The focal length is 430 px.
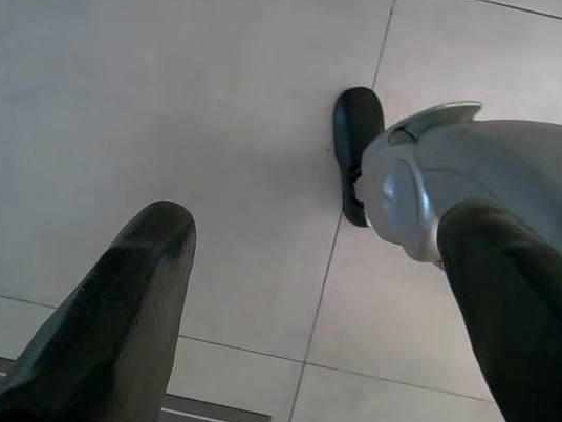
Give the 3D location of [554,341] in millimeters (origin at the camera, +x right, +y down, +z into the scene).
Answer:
(40, 19, 61)

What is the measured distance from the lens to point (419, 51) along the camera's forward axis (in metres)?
0.558

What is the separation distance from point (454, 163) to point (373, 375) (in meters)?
0.530

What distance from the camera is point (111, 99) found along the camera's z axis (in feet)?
1.917

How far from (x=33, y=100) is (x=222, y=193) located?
0.291 meters

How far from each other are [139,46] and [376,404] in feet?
2.071

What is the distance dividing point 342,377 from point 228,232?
11.38 inches

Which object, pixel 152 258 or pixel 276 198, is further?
pixel 276 198

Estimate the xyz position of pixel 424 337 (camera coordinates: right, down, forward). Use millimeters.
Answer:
(218, 193, 647)

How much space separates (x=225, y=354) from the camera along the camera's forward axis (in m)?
0.667

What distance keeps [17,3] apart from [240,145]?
34.7cm

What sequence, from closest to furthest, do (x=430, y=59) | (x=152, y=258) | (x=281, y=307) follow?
(x=152, y=258)
(x=430, y=59)
(x=281, y=307)

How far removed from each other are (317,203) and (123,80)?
313mm

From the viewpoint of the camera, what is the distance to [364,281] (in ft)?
2.066

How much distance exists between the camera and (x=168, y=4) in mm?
554

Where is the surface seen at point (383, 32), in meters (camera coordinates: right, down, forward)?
(0.134, -0.234, 0.553)

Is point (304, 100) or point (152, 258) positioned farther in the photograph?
point (304, 100)

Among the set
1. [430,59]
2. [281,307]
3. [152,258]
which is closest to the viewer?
[152,258]

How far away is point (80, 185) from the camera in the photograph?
0.616m

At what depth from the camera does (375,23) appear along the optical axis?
21.67 inches

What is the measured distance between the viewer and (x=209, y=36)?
22.01 inches

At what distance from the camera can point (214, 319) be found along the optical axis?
65.5cm

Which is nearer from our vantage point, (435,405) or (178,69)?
(178,69)
